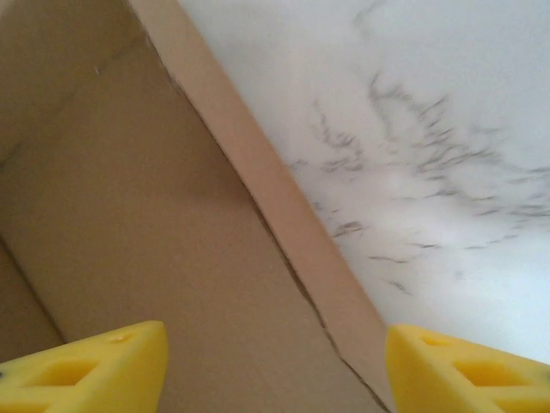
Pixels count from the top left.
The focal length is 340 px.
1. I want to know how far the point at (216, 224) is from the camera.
Estimated at 0.160m.
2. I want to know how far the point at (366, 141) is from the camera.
Estimated at 0.142m.
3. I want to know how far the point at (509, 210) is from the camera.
Estimated at 0.133m.
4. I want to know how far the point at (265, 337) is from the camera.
Estimated at 0.162m.
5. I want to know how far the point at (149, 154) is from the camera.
Estimated at 0.163m.
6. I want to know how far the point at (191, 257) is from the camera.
Estimated at 0.165m.
